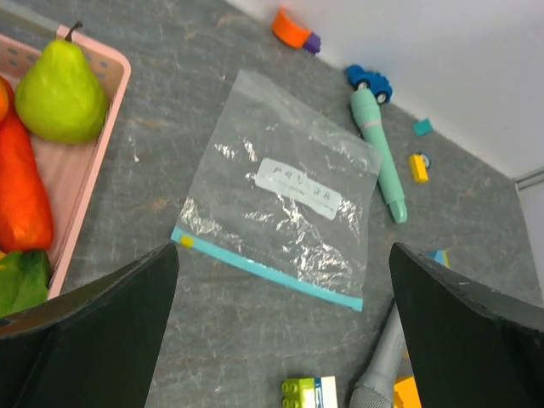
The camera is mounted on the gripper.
Question: What's the z-distance of the green pear from the camera?
Answer: 317 mm.

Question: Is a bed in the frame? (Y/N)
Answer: N.

Question: From where the camera stands, is pixel (439, 174) or the zipper @ (266, 270) closer?
Answer: The zipper @ (266, 270).

Question: How far apart are pixel (244, 151) and pixel (49, 102) in real space, point to point?
Answer: 229 mm.

Question: Measure the straight-line distance from pixel (255, 41) to pixel (183, 314).
Answer: 427 mm.

